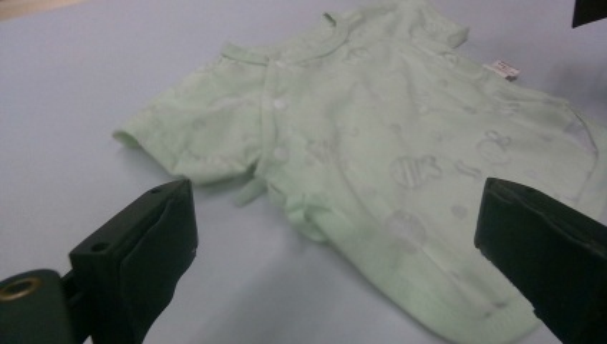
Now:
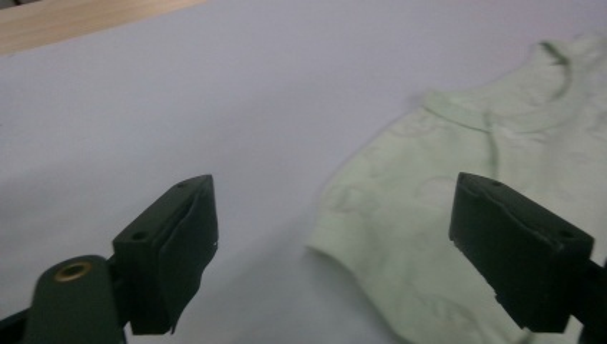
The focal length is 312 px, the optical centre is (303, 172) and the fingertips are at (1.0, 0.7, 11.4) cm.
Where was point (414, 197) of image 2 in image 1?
[207, 107]
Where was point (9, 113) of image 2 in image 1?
out of view
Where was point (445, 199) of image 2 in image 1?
[227, 105]
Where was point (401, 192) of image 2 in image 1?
[196, 104]
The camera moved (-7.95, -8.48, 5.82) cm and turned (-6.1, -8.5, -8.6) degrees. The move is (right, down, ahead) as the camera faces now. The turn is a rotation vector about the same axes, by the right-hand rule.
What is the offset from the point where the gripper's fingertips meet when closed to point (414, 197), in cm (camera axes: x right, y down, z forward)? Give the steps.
In image 1: (207, 107)
Lens distortion: small
Corrected for the turn = (207, 107) rotated by (6.1, 8.5, 8.6) degrees = (267, 64)
Shift in x = 267 − 414 = -147 px
Pixels from centre = 267 − 303 = -36 px
Depth = (focal length × move right − pixels from centre × move ahead) ÷ shift = (312 × (-7.95) − (-36) × 5.82) ÷ (-147) = (-2480.4 − (-209.52)) ÷ (-147) = -2270.88 ÷ (-147) = 15.4 cm
Right of the camera = (x − centre x) × depth ÷ focal length = (414 − 303) × 15.4 ÷ 312 = 5.5 cm
Down from the camera = (y − centre y) × depth ÷ focal length = (197 − 172) × 15.4 ÷ 312 = 1.2 cm
From the fingertips = (right, down, depth) − fingertips = (5.5, 1.2, 15.4) − (1.0, 0.7, 11.4) = (4.5, 0.5, 4.0) cm
Is that point where the fingertips would close? no
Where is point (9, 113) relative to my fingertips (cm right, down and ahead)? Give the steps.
In image 1: out of view, so can't triangulate
Depth by eye ≈ 16.5 cm
Right of the camera ≈ -15.8 cm
Down from the camera ≈ -3.1 cm
From the fingertips = (right, down, depth) − fingertips = (-15.8, -3.1, 16.5) − (1.0, 0.7, 11.4) = (-16.8, -3.8, 5.1) cm
Is that point where the fingertips would close? no
